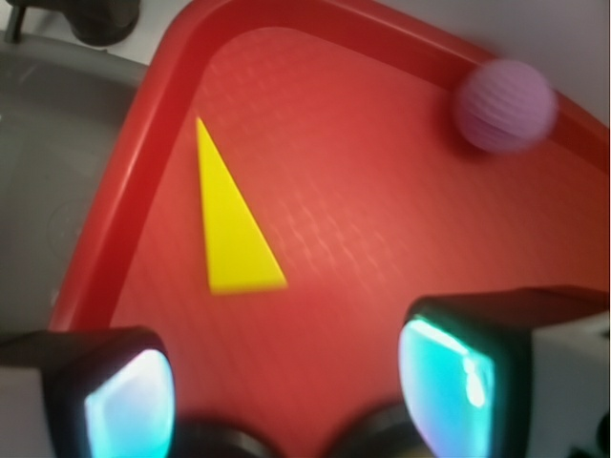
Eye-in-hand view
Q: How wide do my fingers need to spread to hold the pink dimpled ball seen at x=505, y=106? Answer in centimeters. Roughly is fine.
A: Approximately 4 cm
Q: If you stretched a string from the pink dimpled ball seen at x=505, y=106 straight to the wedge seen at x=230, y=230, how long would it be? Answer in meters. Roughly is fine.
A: Approximately 0.12 m
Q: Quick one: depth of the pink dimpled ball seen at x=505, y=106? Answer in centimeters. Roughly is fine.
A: Approximately 12 cm
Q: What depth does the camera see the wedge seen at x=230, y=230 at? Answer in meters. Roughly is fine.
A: Approximately 0.11 m
